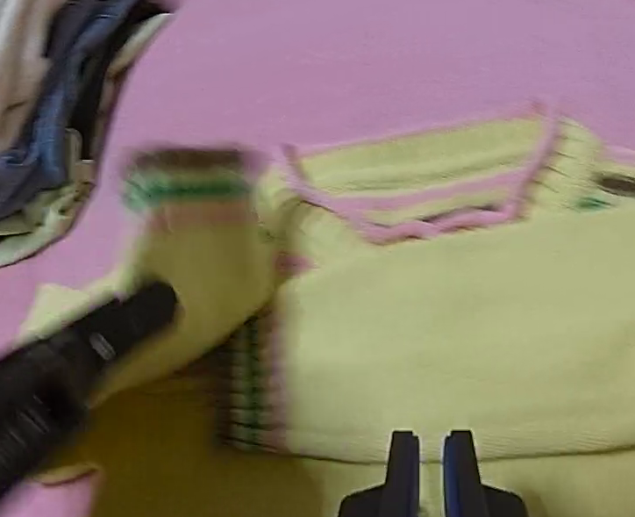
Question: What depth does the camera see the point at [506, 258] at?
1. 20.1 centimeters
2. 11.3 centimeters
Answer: 1

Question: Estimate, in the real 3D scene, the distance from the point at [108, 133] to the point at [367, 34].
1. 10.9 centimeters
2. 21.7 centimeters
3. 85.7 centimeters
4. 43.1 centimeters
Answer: 2

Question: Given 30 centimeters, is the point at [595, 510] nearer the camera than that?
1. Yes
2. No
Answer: 1

